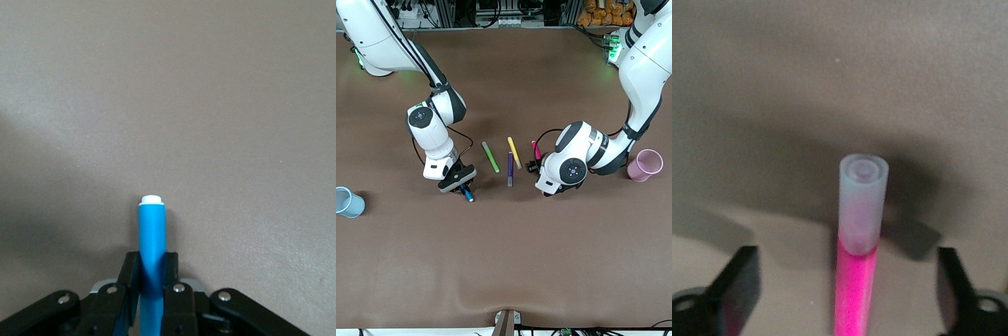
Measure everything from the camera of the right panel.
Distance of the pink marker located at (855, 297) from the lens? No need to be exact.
16 centimeters
